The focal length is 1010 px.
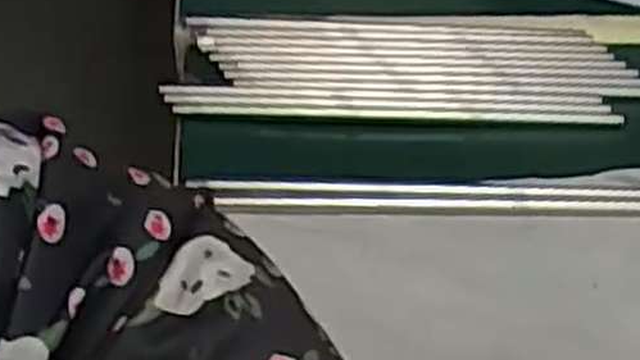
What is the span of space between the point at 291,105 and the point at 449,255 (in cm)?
12.6

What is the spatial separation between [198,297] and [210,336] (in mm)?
10

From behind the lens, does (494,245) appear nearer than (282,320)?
No

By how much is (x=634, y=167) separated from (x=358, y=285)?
0.16 m

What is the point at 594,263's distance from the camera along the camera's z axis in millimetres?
436

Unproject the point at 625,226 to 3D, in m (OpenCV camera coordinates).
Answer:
(0.143, 0.022, 0.461)

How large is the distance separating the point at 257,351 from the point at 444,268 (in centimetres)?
20.2

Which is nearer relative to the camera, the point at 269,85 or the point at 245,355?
the point at 245,355

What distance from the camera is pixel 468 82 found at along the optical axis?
52.9 cm

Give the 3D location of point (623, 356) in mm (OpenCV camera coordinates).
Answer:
(120, 70, 388)

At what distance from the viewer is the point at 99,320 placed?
0.753ft

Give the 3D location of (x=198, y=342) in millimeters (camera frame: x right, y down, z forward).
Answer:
(-27, 37, 229)

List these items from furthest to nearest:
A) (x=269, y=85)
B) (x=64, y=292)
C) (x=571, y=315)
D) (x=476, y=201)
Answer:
(x=269, y=85) > (x=476, y=201) > (x=571, y=315) > (x=64, y=292)

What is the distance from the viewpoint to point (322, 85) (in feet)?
1.71

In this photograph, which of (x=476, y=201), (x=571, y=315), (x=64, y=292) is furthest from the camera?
(x=476, y=201)

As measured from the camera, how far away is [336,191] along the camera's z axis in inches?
18.40

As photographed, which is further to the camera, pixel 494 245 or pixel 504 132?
pixel 504 132

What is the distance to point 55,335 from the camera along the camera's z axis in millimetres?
227

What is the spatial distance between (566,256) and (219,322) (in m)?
0.24

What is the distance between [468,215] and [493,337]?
0.261 feet

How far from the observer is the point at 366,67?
53.0 cm

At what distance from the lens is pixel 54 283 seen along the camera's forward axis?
22.8 cm

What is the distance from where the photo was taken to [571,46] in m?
0.57
